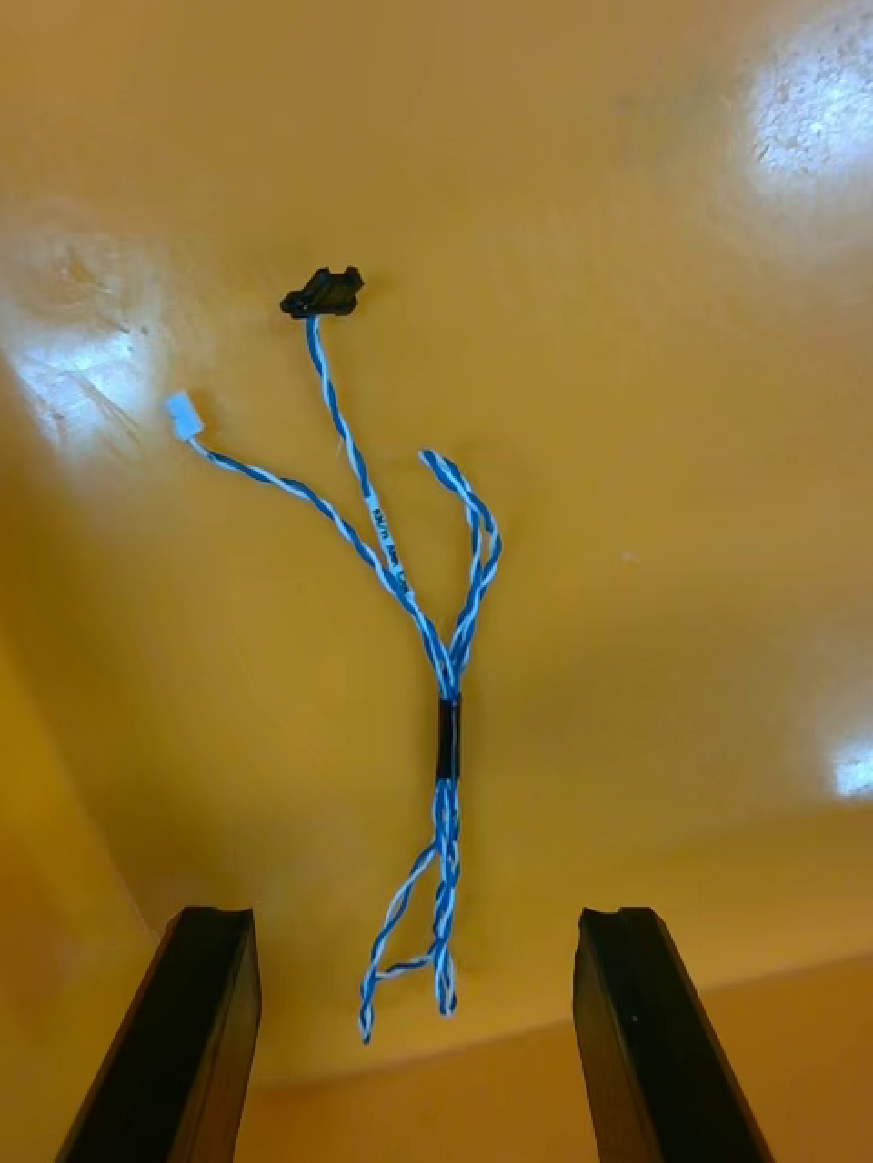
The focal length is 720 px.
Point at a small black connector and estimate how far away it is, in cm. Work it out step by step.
Location: (326, 293)
Opposite edges: (289, 295), (359, 289)
Span in the image = sqrt((359 - 289)**2 + (295 - 289)**2) = 70 px
True span ~ 1.3 cm
Depth = focal length * true span / span in the image = 720 * 1.3 / 70 = 13.4 cm
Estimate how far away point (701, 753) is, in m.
0.17
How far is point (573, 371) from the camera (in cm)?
14.0
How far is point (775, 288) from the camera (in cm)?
13.6
